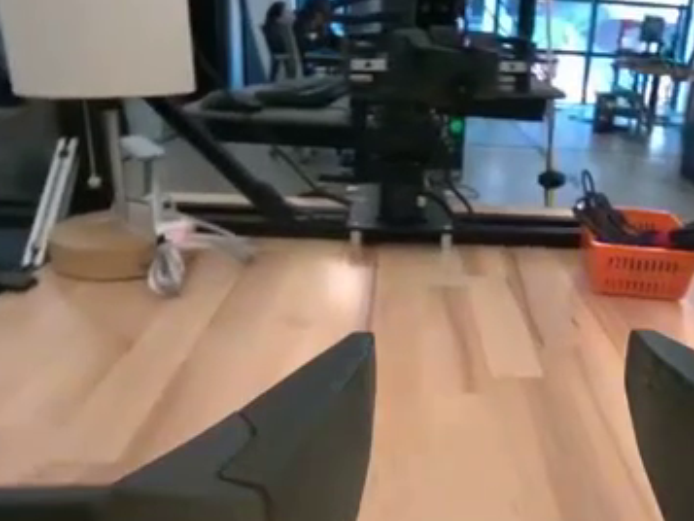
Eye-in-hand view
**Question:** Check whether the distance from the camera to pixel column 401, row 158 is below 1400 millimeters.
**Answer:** yes

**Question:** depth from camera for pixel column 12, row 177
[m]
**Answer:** approx. 2.253 meters

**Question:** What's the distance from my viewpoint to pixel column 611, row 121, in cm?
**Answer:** approx. 479.9 centimeters

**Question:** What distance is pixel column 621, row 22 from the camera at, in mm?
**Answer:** approx. 4600 millimeters

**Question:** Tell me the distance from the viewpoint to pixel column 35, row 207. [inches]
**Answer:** approx. 32.3 inches

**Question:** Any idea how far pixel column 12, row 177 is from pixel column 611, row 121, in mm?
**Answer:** approx. 4176 millimeters

